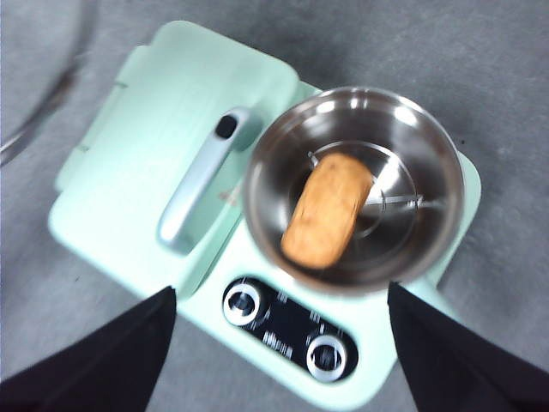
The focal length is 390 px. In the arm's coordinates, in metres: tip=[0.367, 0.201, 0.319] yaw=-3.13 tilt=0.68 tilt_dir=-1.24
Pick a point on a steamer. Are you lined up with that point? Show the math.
Steamer: at (433, 154)
Where the gripper would land if it went straight down: (345, 305)
Offset right in the image ≈ 0.069 m
Offset up in the image ≈ 0.096 m
Image right, in the arm's axes = (cos(yaw), sin(yaw)) = (cos(-3.13), sin(-3.13)) = (-1.000, -0.012)
Image up, in the arm's axes = (-sin(yaw), cos(yaw)) = (0.012, -1.000)
Move = offset right × image right + offset up × image up = 0.069 × (-1.000, -0.012) + 0.096 × (0.012, -1.000) = (-0.068, -0.097) m
New position = tip + move = (0.367, 0.201) + (-0.068, -0.097) = (0.299, 0.104) m
Length of the move = √((-0.068)² + (-0.097)²) = 0.118 m
Lined up (within 0.02 m)? 0.118 ≥ 0.02, so no
